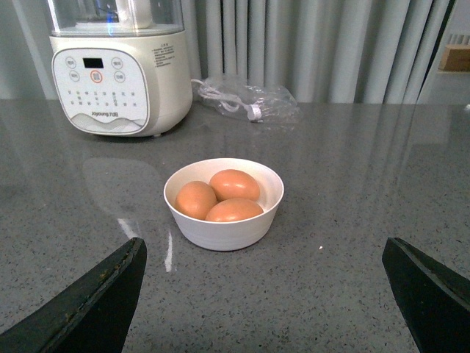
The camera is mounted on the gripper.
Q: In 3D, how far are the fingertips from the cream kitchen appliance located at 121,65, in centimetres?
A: 41.1 centimetres
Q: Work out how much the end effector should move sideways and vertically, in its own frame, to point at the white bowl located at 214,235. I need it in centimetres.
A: left: 2.7 centimetres; down: 10.0 centimetres
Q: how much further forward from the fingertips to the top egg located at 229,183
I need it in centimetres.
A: 19.1 centimetres
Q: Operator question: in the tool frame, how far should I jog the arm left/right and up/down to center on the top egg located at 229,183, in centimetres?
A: left: 1.5 centimetres; down: 8.8 centimetres
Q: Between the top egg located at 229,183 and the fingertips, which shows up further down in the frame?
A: the fingertips
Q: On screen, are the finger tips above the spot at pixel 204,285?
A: yes
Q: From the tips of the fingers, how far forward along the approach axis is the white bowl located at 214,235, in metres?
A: 0.121 metres
